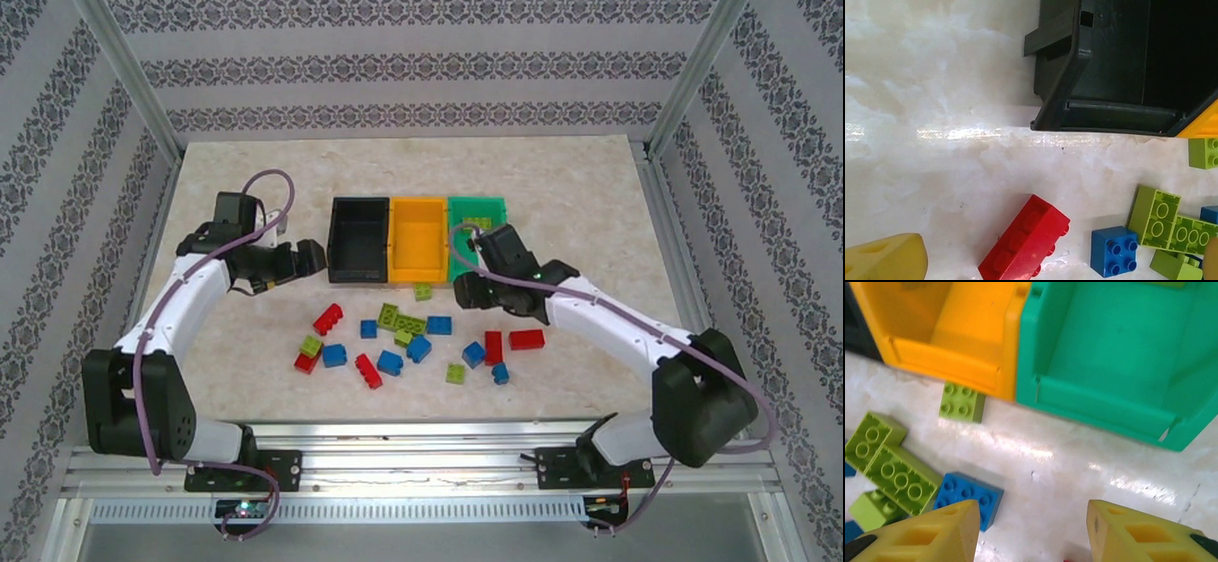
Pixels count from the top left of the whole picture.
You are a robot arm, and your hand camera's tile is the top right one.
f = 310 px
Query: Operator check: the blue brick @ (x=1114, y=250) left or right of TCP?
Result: right
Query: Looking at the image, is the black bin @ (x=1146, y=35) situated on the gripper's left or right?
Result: right
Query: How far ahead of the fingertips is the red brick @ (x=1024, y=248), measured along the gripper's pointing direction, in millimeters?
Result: 75
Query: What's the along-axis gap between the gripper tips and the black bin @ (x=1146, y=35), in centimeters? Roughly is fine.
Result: 20
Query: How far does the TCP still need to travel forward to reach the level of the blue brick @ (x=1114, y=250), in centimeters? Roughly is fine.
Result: 11
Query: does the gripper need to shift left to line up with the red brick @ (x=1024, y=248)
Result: yep
